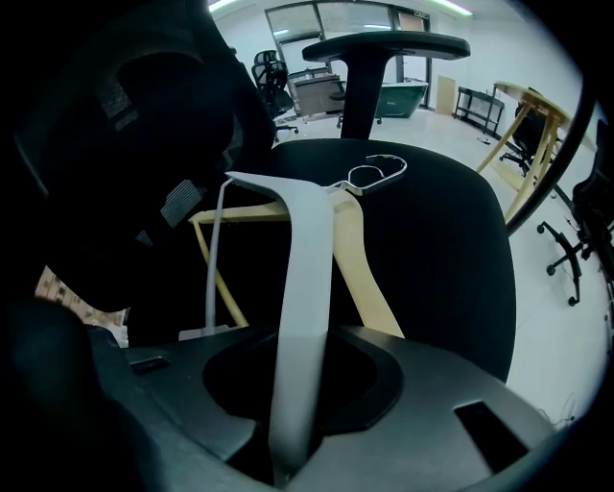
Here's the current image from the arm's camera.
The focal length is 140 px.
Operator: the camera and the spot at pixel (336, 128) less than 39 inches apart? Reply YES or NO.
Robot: NO
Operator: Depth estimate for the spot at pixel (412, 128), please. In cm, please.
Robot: Maybe 182 centimetres.
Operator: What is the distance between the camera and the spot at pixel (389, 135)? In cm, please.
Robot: It's 174 centimetres away.
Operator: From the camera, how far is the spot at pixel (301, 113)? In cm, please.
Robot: It's roughly 263 centimetres from the lens.
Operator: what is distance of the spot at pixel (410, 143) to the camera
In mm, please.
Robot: It's about 1519 millimetres away.
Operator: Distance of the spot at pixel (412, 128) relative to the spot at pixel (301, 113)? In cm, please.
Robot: roughly 231 centimetres
